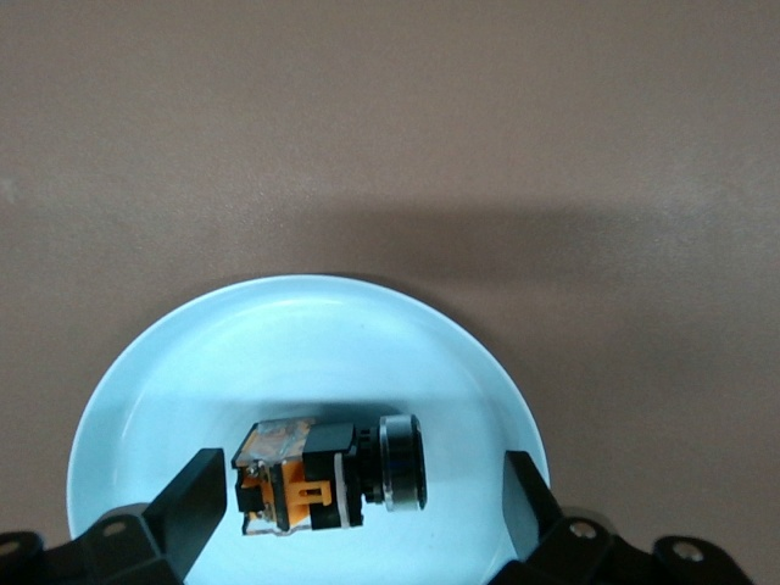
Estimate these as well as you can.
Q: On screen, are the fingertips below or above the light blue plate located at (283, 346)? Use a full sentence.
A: The fingertips appear below the light blue plate located at (283, 346) in the picture.
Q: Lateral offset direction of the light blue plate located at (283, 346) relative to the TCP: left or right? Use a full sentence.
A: From the hand's current position, the light blue plate located at (283, 346) is to the left.
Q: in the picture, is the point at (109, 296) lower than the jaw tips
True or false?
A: False.
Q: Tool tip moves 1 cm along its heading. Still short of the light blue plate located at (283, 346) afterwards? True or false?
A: true
